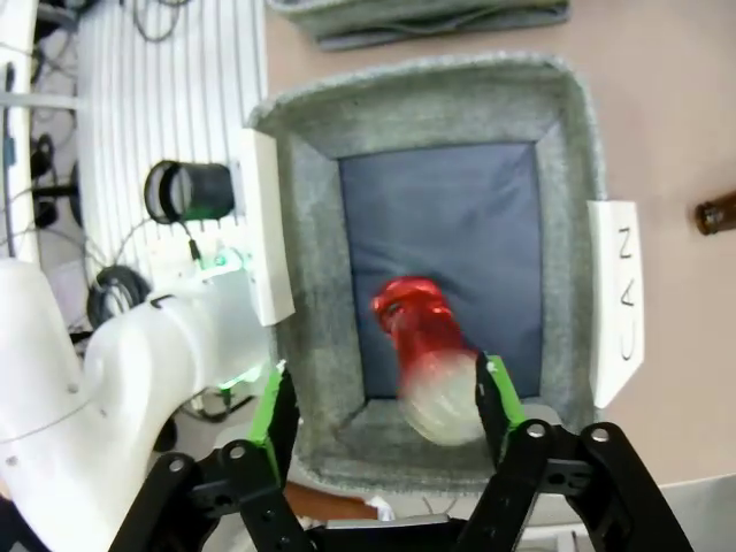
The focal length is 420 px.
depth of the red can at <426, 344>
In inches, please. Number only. 9.1
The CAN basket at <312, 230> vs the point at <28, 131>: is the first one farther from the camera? no
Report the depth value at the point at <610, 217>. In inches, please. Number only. 8.3
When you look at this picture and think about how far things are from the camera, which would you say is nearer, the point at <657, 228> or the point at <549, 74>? point at <549, 74>
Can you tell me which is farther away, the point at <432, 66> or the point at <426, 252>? point at <426, 252>
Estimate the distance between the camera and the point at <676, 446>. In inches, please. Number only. 12.1
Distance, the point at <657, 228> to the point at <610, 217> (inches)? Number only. 4.8
